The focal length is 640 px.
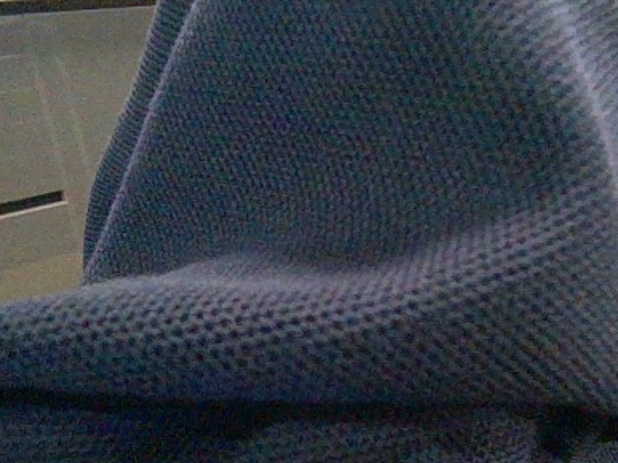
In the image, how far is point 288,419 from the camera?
6.0 centimetres

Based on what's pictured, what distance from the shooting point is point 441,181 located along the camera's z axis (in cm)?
6.2

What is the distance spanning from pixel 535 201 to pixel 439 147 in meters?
0.01

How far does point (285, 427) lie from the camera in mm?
60

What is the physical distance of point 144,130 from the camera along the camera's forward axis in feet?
0.28

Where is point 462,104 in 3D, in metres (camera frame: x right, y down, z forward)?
(0.015, -0.012, 0.061)

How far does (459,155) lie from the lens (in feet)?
0.20

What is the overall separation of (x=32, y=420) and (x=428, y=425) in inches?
1.49

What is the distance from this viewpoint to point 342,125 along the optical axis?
6.9 centimetres

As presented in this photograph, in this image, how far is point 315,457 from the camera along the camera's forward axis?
0.06 metres

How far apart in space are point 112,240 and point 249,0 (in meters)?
0.04

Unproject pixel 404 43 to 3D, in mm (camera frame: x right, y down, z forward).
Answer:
(9, -18, 64)

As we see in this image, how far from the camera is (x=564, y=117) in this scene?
0.06 m

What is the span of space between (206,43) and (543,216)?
4.3 centimetres

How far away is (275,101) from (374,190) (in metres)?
0.02

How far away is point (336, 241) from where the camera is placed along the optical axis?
0.224 feet

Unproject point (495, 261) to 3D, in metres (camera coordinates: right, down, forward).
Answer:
(0.017, 0.003, 0.056)
